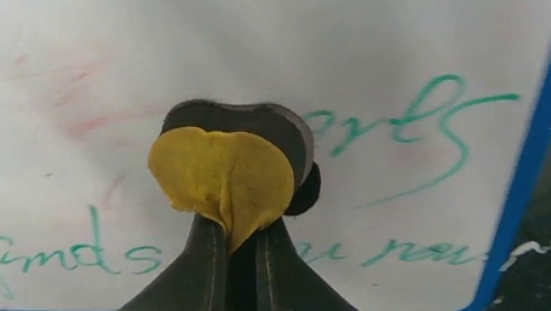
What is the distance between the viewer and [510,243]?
0.670ft

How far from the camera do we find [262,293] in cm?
8.8

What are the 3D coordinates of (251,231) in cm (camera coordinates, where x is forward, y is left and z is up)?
(11.6, 0.6, -1.7)

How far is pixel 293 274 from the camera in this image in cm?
9.7

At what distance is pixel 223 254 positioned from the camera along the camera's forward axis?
4.22 inches

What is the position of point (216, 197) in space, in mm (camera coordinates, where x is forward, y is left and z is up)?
(115, 13, -9)

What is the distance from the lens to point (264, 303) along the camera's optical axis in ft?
0.275

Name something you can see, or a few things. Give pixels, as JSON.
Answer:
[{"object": "green writing", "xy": [64, 252]}]

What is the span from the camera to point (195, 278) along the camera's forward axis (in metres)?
0.093

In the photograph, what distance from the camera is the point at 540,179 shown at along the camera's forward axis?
19.8cm

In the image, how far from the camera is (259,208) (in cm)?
11.5
